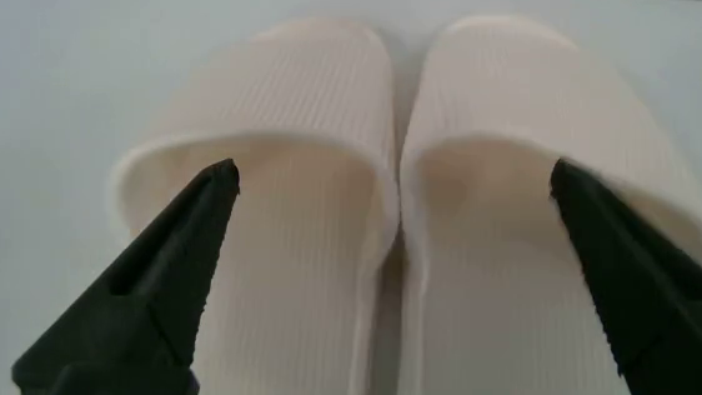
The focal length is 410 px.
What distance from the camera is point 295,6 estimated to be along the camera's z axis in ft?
0.888

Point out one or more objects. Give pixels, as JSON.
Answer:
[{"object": "slippers", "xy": [282, 106]}]

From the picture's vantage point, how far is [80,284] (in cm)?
22.6

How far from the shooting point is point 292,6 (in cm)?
27.1

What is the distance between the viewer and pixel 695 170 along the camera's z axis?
22.0 centimetres

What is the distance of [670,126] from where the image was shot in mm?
234

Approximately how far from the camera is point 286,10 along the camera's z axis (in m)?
0.272
